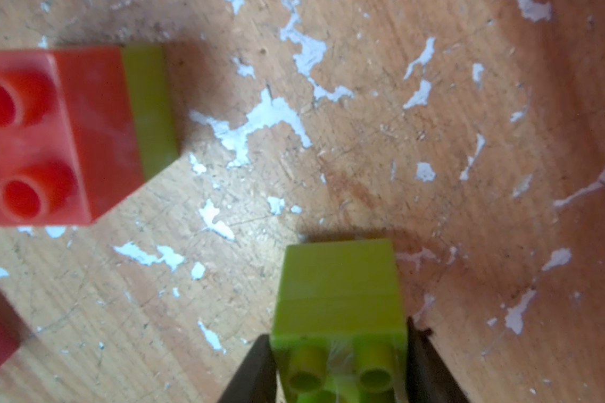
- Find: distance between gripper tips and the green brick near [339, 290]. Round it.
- 2cm
